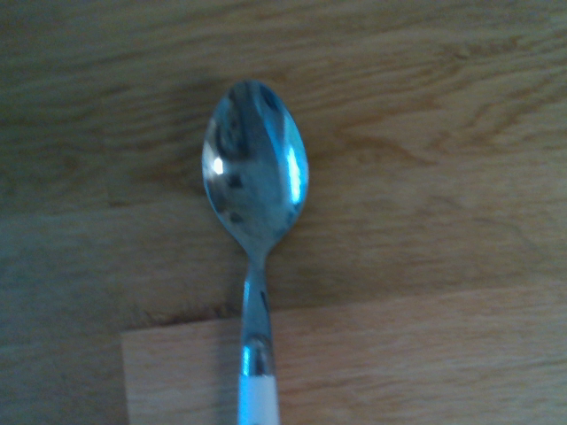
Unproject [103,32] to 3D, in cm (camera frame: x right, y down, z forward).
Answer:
(-8.0, -7.8, 24.0)

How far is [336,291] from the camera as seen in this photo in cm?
21.7

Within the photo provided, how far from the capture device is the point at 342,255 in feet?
0.718

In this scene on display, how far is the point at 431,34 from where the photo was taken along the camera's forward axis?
0.760ft

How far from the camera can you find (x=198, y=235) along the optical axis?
224 mm

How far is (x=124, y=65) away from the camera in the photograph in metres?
0.237

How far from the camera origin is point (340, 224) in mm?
221

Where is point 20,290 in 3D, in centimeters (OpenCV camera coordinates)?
(-10.9, 3.5, 22.5)

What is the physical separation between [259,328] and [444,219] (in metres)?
0.087

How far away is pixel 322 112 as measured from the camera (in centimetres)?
22.9

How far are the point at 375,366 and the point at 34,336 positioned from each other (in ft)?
0.453

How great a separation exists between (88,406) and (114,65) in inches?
5.65

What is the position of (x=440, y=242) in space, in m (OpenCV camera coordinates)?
(0.063, 0.014, 0.217)

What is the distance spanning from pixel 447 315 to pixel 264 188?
8.8cm

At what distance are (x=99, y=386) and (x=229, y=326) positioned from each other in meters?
0.057

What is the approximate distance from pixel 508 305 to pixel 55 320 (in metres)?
0.182

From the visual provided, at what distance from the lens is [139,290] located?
22.2 centimetres

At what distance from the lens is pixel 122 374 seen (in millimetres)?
217
